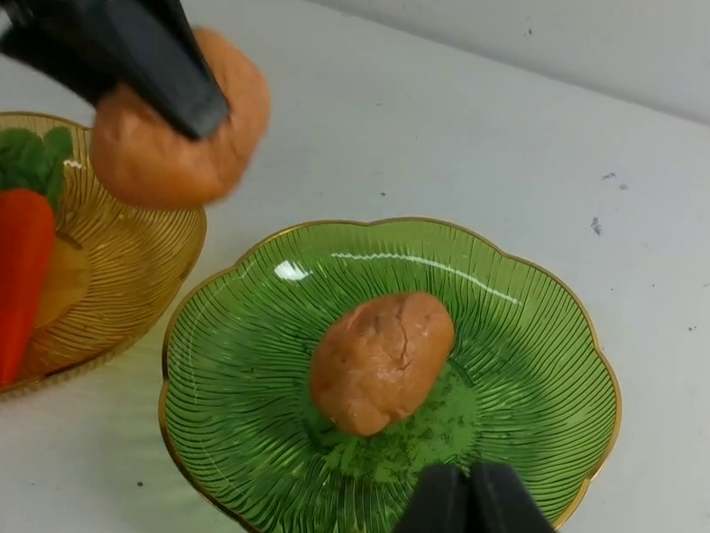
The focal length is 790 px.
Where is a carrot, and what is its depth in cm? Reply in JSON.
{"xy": [26, 174], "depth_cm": 51.4}
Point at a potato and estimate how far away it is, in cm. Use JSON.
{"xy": [384, 349], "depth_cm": 41.7}
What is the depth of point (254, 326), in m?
0.475
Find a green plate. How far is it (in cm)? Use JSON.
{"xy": [309, 483], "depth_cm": 42.1}
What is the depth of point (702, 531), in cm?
43.9
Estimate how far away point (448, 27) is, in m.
0.785
